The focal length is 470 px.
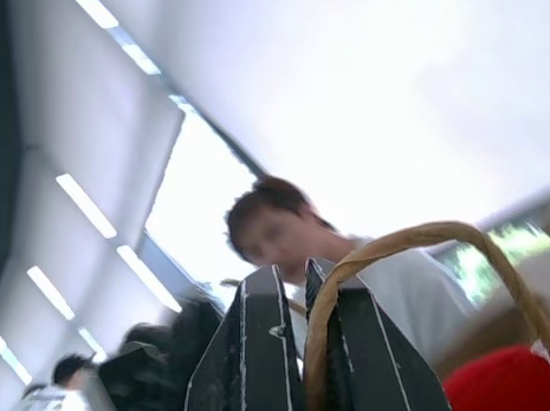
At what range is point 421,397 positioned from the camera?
0.06 m

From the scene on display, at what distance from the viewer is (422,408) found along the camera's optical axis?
0.06 m

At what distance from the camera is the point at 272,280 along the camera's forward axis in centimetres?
8.2

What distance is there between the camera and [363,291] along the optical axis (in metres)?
0.08

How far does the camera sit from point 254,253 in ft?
2.88

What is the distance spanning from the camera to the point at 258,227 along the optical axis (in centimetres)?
87.2

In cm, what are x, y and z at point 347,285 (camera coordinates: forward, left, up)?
(7.9, -1.2, -1.4)

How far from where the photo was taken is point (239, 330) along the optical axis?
2.81 inches

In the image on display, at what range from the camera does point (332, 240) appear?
0.90 m

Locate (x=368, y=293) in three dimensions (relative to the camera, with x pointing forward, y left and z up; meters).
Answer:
(0.077, -0.015, -0.015)

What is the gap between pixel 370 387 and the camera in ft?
0.20

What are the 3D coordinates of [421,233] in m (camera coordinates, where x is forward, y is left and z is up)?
(0.087, -0.027, -0.005)
